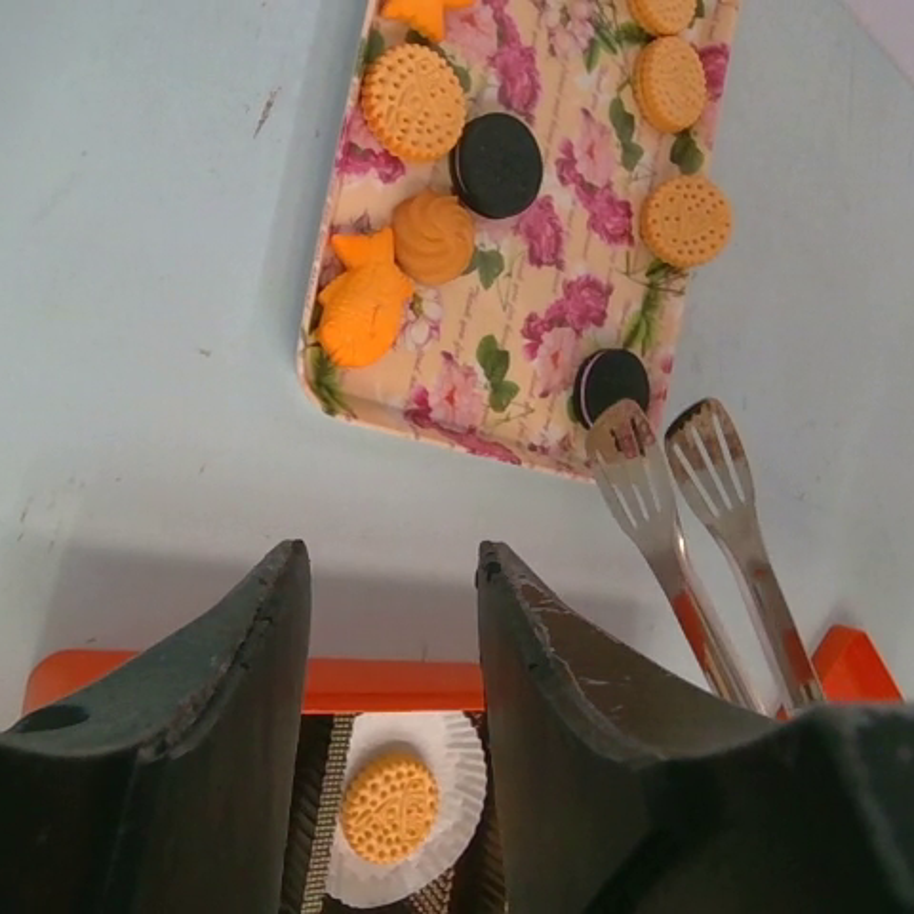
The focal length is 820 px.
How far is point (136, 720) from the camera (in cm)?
7.1
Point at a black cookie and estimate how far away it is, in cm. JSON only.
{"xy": [494, 160], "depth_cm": 36.8}
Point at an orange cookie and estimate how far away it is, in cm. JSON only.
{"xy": [410, 84], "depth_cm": 34.4}
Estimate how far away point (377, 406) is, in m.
0.36
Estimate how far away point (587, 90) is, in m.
0.41
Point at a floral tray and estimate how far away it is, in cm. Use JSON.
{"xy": [560, 294], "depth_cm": 41.0}
